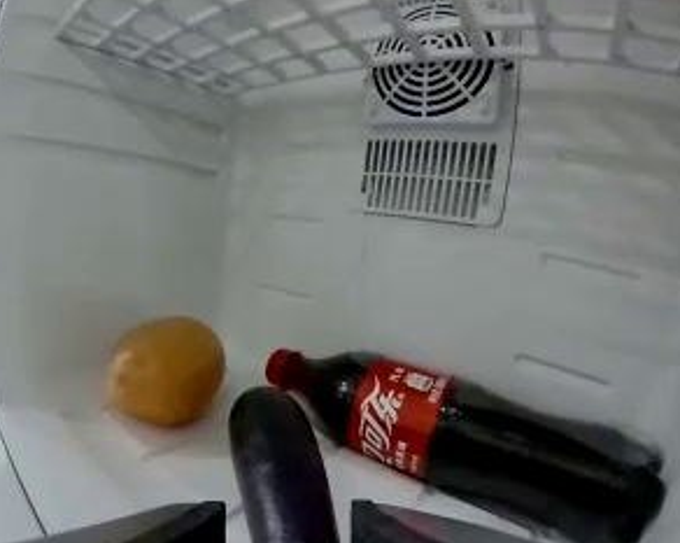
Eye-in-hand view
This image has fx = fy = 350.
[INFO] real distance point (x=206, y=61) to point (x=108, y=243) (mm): 149
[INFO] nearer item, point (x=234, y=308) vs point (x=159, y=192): point (x=159, y=192)
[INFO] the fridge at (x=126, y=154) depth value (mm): 225
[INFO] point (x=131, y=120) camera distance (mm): 223
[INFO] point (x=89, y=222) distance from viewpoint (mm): 209
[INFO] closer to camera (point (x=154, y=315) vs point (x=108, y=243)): point (x=108, y=243)
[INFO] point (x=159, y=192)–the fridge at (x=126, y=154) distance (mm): 39
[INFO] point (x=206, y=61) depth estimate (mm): 227
